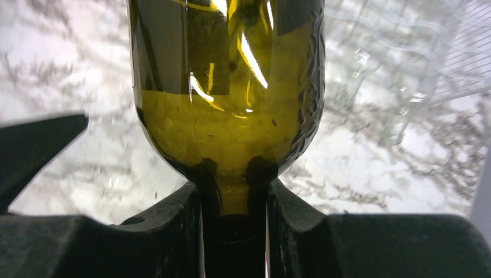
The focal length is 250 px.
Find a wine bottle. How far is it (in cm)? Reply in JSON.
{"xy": [227, 54], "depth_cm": 8.4}
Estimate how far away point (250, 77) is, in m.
0.087
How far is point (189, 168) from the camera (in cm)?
10.0
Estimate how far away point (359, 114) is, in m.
0.429
